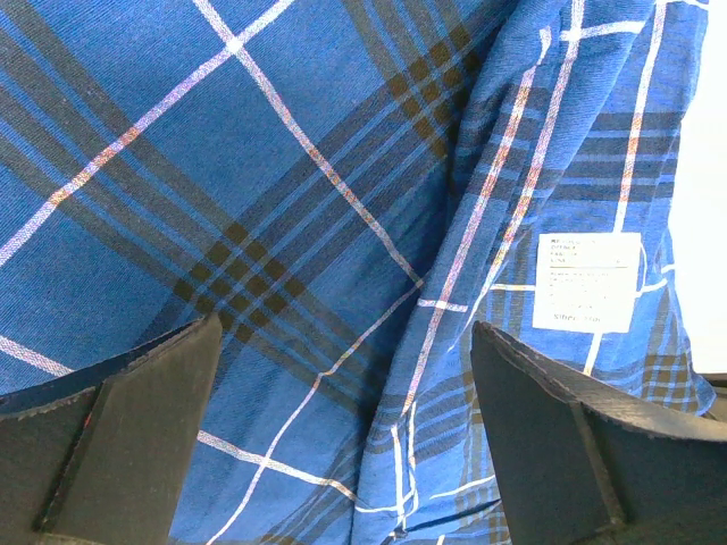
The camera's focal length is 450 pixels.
Q1. To slide the white label at (586,290) away from the centre of the photo, which side of it should I push, right or left?
A1. left

Q2. Is the strip of image to the left of the white label at (586,290) wider than the strip to its right?
A2. yes

